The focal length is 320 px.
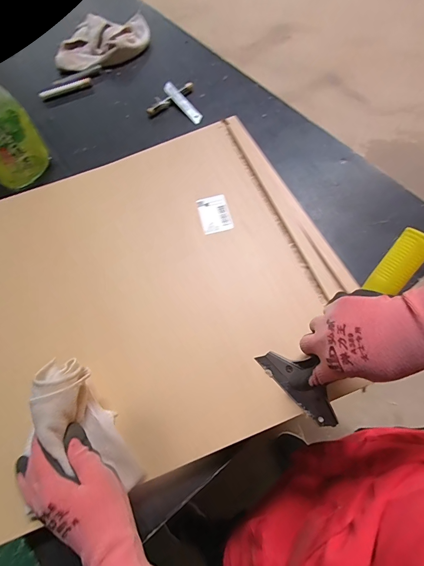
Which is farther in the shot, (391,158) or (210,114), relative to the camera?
(391,158)

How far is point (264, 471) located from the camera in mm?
1000

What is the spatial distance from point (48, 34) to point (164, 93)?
330 mm

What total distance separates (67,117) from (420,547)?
781 mm

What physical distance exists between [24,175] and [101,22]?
0.405 m

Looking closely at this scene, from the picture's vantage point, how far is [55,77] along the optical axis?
663 mm

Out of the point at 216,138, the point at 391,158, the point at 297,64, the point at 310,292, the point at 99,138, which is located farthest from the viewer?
the point at 297,64

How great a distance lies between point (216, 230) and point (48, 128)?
0.404m

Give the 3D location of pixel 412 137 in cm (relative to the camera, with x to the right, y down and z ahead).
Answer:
(98.6, -71.5, 158.1)

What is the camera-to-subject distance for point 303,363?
347 millimetres

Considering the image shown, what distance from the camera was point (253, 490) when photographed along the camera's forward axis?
3.227 ft

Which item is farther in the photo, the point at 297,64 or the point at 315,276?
the point at 297,64

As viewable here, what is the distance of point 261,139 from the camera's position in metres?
0.562

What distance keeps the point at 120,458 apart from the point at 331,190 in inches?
18.45

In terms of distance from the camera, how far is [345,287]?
1.384ft

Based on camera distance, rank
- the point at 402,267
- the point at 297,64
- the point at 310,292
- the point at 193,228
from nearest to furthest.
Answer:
1. the point at 402,267
2. the point at 310,292
3. the point at 193,228
4. the point at 297,64

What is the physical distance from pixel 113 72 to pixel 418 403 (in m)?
1.335

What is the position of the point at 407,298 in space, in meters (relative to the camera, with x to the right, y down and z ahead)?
(0.158, 0.013, 0.261)

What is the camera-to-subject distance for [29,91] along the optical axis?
63.7 centimetres

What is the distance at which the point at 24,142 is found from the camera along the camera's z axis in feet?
1.639

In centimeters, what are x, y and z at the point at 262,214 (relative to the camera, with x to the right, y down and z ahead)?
(7.1, -9.7, 45.4)

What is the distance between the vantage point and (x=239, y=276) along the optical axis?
43.8cm

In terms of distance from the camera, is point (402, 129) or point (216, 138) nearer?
point (216, 138)
